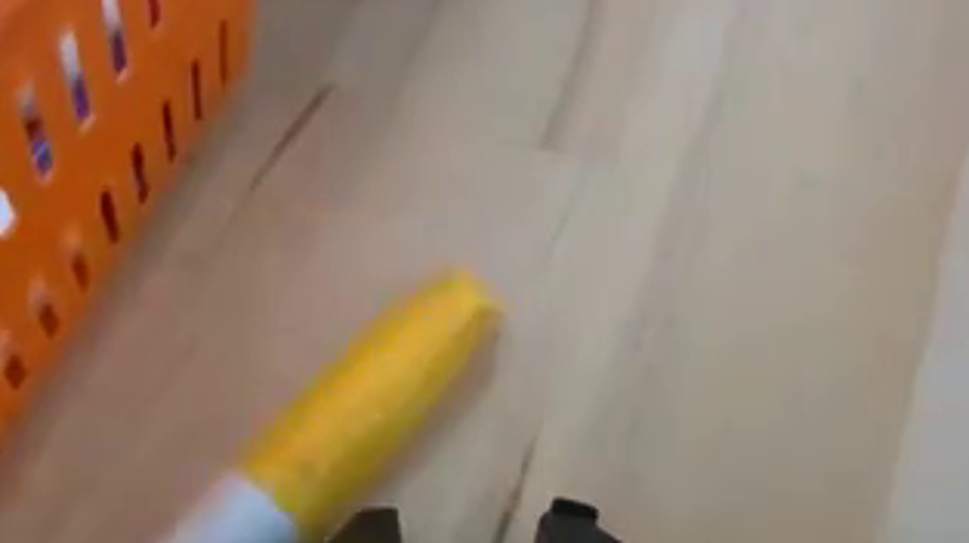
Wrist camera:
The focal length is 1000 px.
Would a small pan to the right move the yellow cap seen at (334,439) closer to the edge of the picture?
Answer: yes
Which way should the camera turn, left or right, for the yellow cap seen at (334,439) to leave the frame before whatever is at the centre of the current view does?
Answer: right
